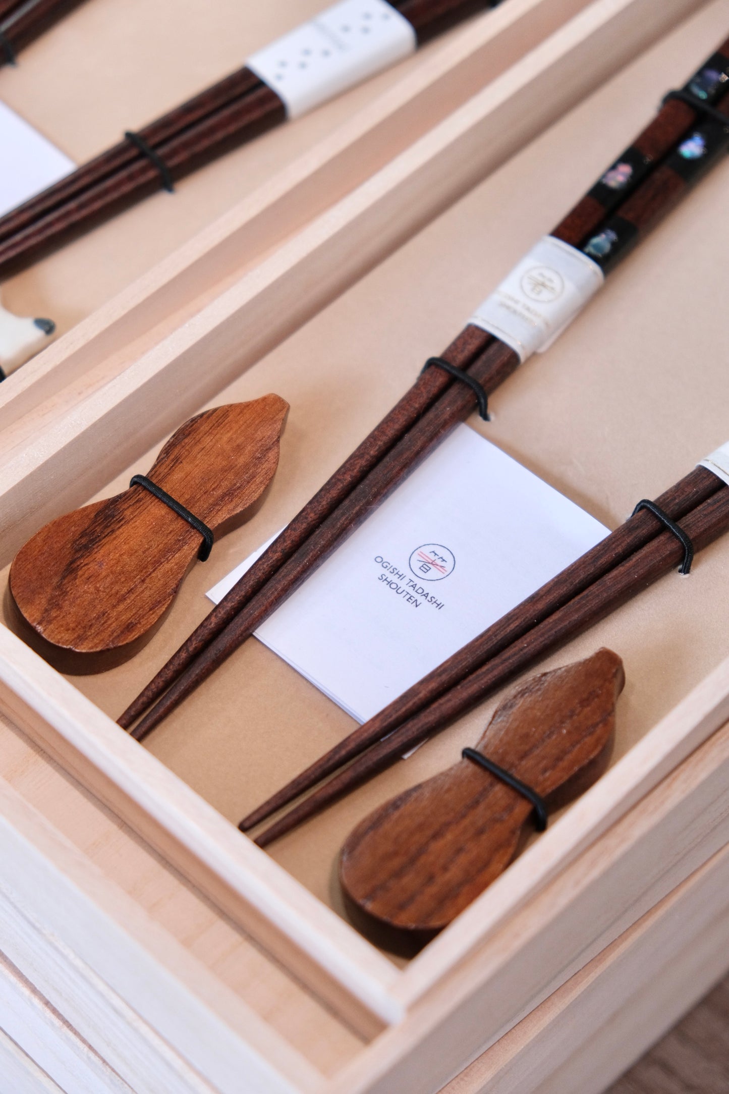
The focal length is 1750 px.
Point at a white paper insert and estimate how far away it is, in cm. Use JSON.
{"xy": [424, 573], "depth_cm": 36.7}
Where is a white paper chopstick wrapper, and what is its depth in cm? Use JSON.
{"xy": [540, 296], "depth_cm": 39.8}
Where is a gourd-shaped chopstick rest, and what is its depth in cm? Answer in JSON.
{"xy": [480, 804], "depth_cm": 32.5}
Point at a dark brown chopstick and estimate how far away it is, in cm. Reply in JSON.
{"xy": [498, 635], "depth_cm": 34.8}
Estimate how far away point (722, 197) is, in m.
0.434
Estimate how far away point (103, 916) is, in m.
0.312
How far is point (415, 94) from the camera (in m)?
0.428
